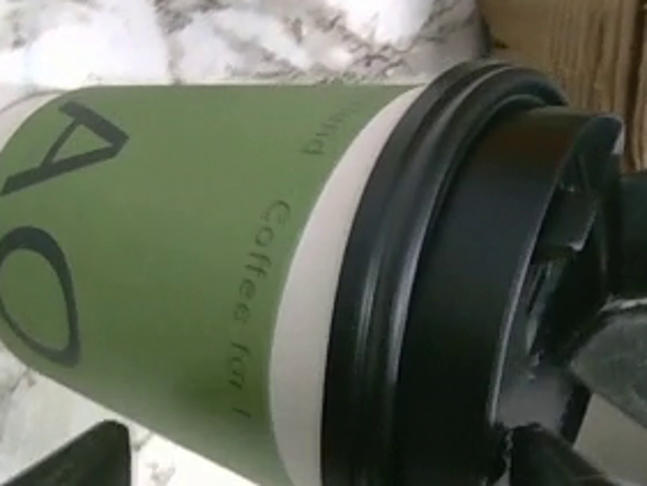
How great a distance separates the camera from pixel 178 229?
143 mm

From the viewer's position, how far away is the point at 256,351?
0.430ft

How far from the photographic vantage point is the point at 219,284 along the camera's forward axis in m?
0.136

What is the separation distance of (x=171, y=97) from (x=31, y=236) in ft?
0.120

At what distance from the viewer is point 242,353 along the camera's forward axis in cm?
13.3

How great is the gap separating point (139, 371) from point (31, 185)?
0.146 ft

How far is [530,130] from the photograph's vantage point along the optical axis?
133 mm

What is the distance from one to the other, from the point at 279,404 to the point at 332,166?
0.035 meters

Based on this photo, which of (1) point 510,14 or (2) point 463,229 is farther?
(1) point 510,14

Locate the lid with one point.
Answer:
(422, 346)

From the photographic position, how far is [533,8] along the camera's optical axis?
0.349m

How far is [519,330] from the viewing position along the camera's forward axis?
12.7 centimetres

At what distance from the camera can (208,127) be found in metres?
0.154

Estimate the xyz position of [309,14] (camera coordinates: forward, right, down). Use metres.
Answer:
(0.281, -0.004, -0.068)

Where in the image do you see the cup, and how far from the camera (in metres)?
[171, 286], 0.142 metres

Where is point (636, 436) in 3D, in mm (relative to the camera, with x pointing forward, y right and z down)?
(529, 189, 117)

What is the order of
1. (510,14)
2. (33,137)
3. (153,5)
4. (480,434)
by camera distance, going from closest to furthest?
(480,434)
(33,137)
(153,5)
(510,14)

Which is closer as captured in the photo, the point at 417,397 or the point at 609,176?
the point at 417,397

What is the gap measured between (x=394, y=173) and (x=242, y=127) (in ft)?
0.113
